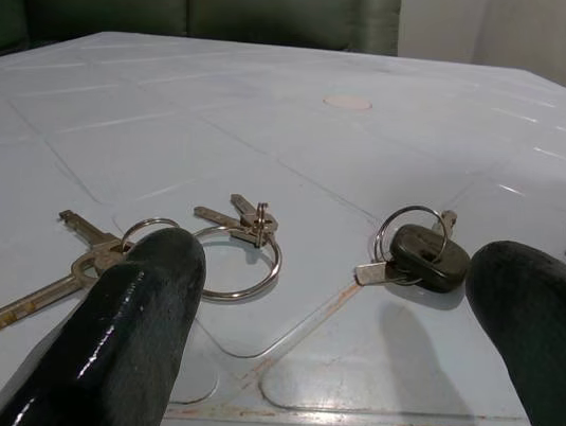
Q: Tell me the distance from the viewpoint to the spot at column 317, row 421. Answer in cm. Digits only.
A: 11.5
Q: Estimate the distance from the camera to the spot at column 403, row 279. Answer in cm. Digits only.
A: 17.0
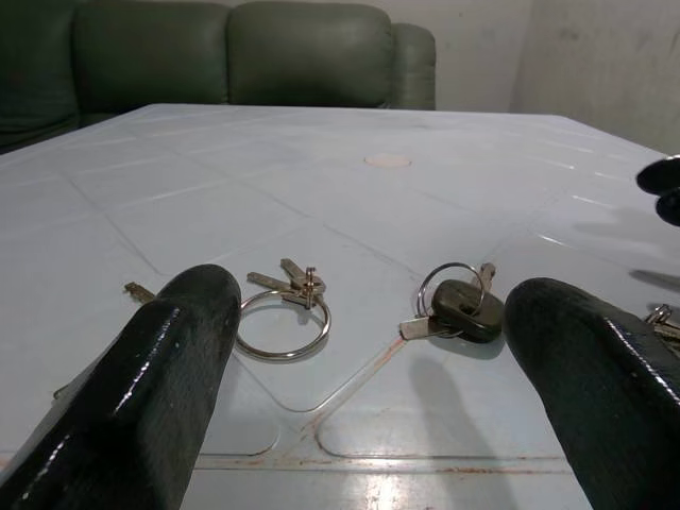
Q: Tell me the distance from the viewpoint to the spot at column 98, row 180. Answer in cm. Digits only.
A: 36.6
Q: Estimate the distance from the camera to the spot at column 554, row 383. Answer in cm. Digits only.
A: 8.4
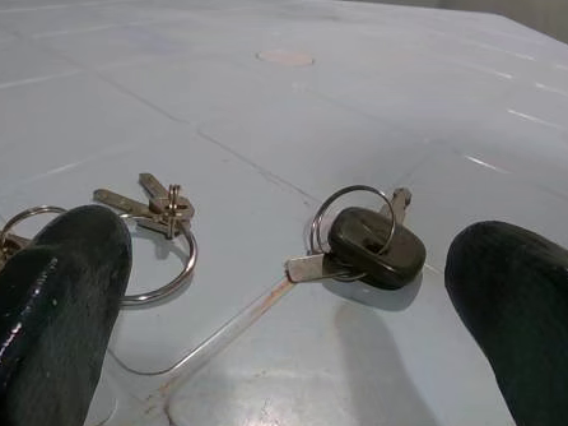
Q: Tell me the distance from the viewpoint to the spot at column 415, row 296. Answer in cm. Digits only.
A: 17.4
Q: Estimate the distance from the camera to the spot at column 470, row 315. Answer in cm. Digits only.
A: 9.9
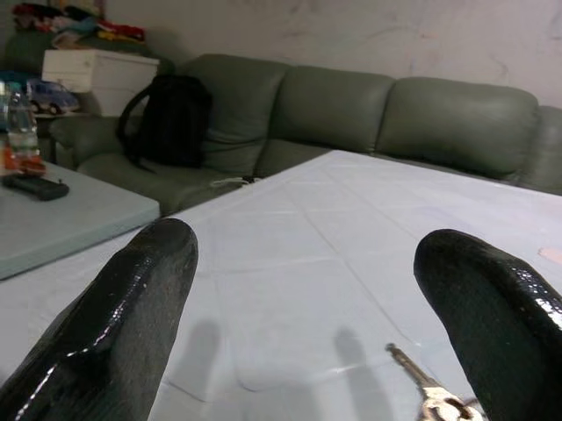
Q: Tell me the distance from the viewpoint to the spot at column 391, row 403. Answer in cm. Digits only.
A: 18.2
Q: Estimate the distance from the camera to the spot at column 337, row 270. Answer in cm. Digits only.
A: 30.7
